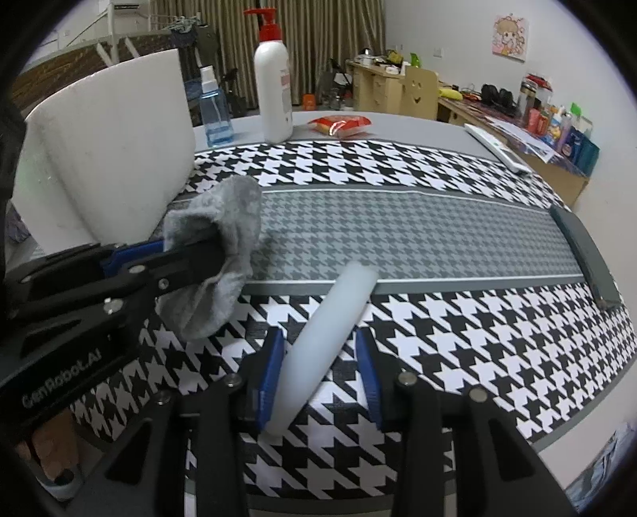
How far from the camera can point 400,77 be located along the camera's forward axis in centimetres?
119.5

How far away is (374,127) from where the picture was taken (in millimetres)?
331

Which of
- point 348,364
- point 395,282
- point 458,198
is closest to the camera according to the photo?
point 348,364

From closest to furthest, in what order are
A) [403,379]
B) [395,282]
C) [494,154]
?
[403,379]
[395,282]
[494,154]

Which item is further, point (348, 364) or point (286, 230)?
point (286, 230)

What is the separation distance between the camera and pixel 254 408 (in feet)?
0.22

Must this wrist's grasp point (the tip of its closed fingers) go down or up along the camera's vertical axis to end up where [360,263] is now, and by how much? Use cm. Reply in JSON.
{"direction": "up", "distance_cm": 4.2}

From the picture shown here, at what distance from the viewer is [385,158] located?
10.27 inches

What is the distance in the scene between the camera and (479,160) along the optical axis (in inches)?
11.20

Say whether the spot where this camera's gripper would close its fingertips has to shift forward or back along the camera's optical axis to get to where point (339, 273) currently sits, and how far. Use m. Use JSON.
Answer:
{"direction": "forward", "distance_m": 0.028}

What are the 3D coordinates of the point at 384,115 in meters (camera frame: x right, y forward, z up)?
(0.125, 0.382, 0.293)

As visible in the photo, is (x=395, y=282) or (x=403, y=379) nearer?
(x=403, y=379)

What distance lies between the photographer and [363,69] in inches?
66.43

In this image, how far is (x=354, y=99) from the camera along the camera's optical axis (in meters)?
2.21

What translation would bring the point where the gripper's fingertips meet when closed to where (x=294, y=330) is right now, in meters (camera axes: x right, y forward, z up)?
(-0.015, 0.003, 0.004)

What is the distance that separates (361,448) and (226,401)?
0.07 m

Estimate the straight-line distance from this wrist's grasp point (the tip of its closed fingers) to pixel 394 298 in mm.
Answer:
51

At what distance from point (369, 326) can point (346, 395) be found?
0.135 feet

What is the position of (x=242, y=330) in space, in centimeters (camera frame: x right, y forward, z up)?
(-4.4, 13.3, -3.4)

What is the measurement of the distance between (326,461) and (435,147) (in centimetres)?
38.1

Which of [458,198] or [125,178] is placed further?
[458,198]

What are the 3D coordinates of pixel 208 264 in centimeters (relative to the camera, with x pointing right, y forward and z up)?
(-5.2, 10.7, 0.3)

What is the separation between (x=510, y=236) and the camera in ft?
0.59

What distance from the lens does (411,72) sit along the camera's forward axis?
31.08 inches

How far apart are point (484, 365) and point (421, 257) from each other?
87 mm

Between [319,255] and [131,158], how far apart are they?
6.94 inches

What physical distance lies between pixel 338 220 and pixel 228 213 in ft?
0.34
